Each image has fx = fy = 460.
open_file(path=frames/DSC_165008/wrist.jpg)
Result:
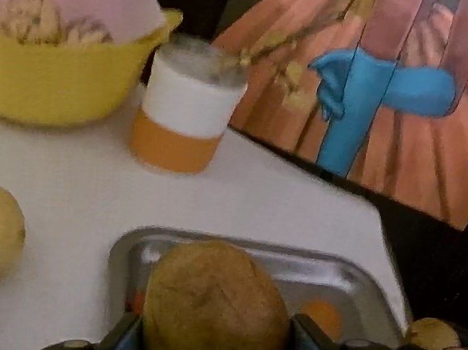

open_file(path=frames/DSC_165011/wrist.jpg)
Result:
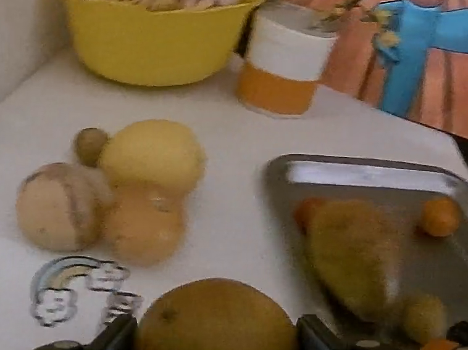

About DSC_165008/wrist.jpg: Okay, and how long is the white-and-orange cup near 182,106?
about 4.6 inches
